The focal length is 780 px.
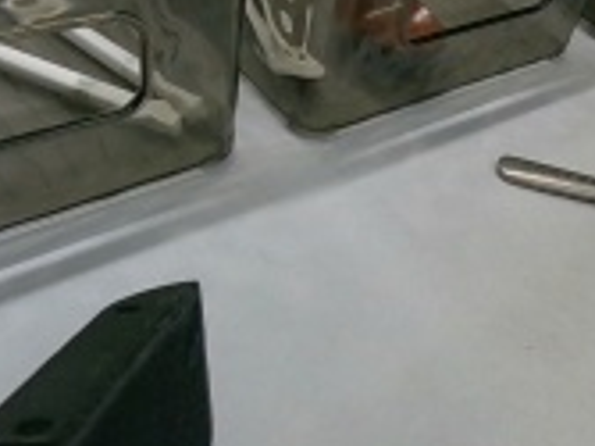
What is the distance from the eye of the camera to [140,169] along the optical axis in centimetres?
24.5

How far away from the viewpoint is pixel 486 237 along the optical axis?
10.03 inches

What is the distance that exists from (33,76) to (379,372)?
152mm

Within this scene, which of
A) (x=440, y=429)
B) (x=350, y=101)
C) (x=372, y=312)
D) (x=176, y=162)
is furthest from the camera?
(x=350, y=101)

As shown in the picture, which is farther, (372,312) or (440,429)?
(372,312)

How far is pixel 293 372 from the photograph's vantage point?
20.9 centimetres

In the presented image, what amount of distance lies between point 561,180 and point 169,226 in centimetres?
14.0

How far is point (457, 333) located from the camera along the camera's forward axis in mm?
224

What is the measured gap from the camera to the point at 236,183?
25.9 centimetres

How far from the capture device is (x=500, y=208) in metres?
0.27

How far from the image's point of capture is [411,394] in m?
0.21

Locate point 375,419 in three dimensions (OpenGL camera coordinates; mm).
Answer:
(21, -52, -201)

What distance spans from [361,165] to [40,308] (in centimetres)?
11.5

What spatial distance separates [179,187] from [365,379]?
8.9 cm

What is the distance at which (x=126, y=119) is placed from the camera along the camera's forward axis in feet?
0.75

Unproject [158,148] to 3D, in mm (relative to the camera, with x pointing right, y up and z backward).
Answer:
(-40, 22, -244)

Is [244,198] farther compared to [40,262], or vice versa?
[244,198]

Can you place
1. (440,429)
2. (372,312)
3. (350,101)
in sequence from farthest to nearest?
(350,101), (372,312), (440,429)

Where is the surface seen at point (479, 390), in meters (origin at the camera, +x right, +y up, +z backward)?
(0.051, -0.047, -0.210)

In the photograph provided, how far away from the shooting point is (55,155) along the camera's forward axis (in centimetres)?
22.3

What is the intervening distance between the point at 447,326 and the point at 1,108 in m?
0.16

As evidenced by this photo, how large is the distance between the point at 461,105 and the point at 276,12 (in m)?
0.09
